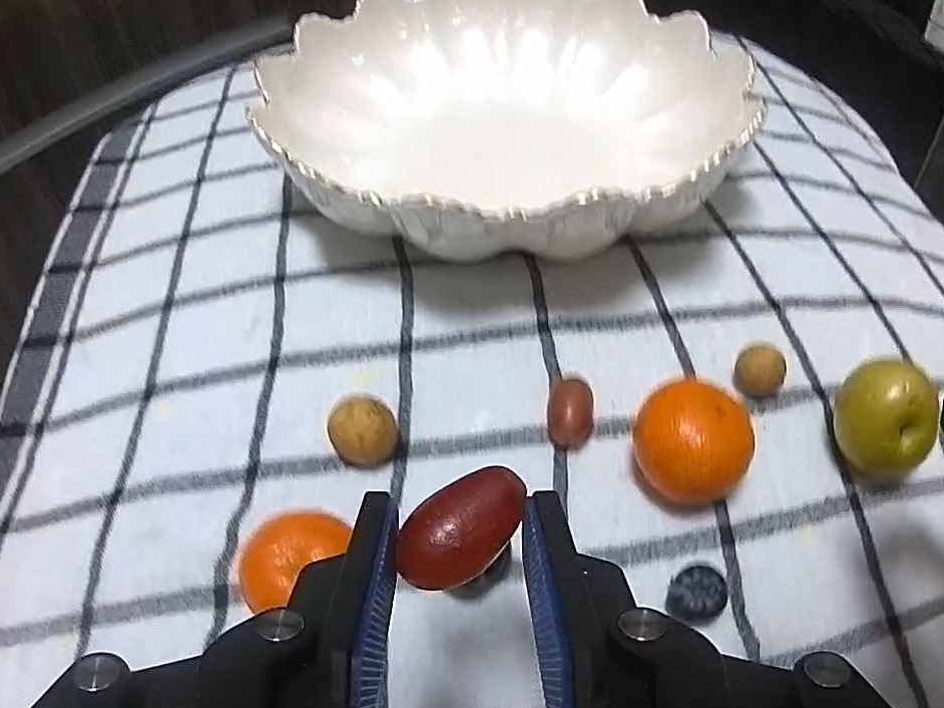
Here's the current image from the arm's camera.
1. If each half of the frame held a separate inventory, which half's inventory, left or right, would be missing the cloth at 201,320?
right
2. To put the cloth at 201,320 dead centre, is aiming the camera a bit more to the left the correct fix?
yes
